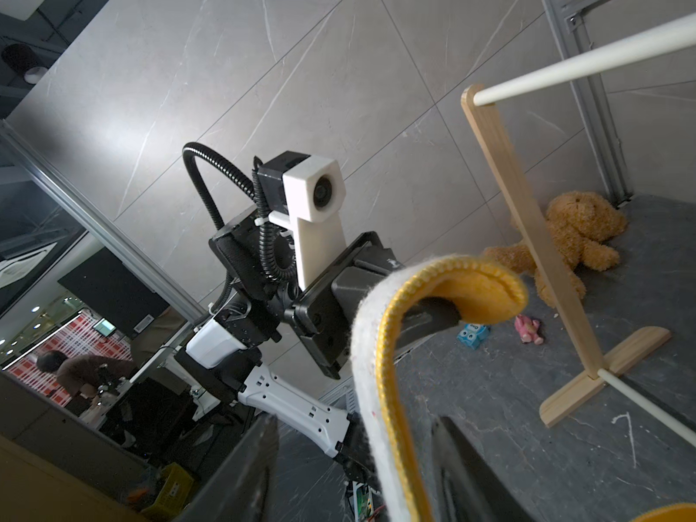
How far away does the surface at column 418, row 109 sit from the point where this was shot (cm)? 63.3 cm
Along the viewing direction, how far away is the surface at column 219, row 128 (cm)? 63.0 cm
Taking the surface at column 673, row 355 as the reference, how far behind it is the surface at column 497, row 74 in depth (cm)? 20.9 cm
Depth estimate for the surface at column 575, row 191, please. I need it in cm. 64.0 cm
